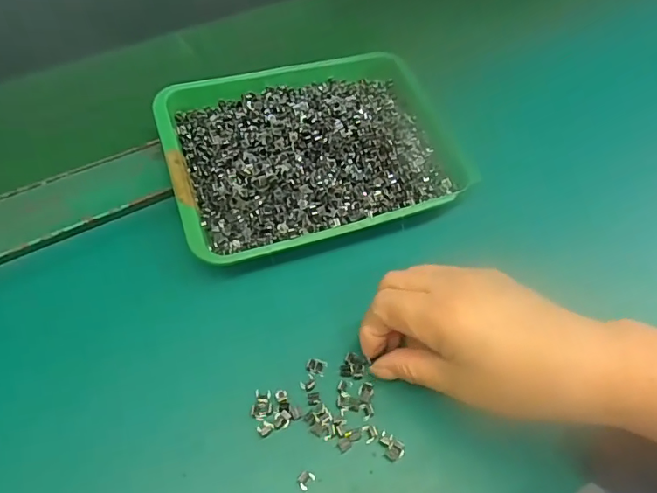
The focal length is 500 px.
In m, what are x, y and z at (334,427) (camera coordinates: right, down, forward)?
(0.003, 0.101, 0.278)

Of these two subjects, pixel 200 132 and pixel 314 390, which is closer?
pixel 314 390

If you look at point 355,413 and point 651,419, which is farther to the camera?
point 355,413

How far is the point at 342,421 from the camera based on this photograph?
28.1 cm

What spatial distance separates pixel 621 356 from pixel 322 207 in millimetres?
198

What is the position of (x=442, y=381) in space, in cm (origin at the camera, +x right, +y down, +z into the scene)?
(6.0, 7.1, 25.9)

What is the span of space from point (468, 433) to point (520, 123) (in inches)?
17.52

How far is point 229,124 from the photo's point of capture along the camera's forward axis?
0.379m

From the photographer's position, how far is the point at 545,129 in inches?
23.53

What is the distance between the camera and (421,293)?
0.257 m

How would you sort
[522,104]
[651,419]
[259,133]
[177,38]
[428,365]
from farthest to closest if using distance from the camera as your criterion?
[522,104], [177,38], [259,133], [428,365], [651,419]

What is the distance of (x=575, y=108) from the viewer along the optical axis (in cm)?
56.9

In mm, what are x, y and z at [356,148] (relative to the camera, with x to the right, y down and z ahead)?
(21, -74, 373)

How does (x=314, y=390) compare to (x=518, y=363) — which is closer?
(x=518, y=363)

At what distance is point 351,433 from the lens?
278 mm

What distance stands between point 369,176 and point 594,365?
0.647 feet

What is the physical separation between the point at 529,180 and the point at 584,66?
13.9cm

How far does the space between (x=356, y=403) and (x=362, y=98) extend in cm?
24.3

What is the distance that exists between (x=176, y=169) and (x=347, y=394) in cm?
19.3

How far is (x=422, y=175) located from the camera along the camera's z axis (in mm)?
376

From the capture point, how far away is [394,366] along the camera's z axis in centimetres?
27.8

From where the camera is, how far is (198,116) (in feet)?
1.314

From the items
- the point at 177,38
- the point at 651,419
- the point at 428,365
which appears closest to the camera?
the point at 651,419
